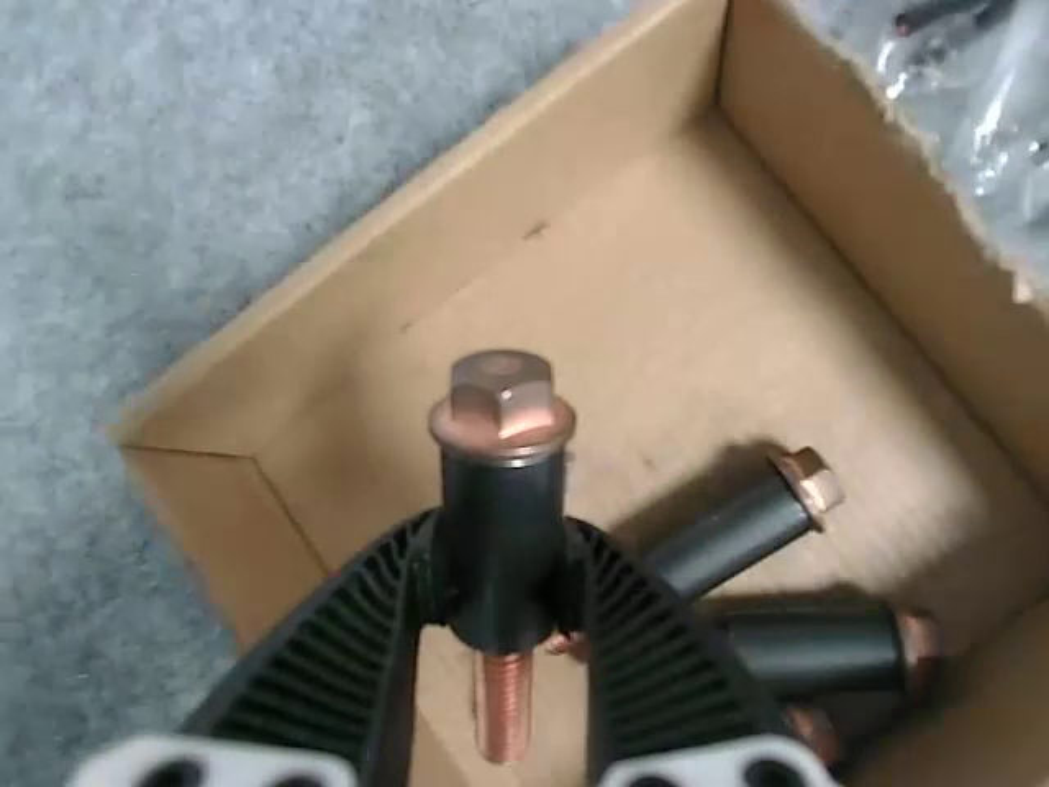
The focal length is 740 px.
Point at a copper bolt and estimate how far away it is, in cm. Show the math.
Location: (500, 679)
Endpoints: (474, 708), (530, 708)
Apparent span = 530 - 474 = 56 px
Real span ≈ 1.0 cm
Depth = focal length × real span / apparent span = 740 × 1.0 / 56 = 13.2 cm
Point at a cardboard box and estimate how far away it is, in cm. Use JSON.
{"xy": [697, 220], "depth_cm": 19.1}
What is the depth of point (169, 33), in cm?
22.2
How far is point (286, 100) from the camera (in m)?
0.214
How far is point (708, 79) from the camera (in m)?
0.176
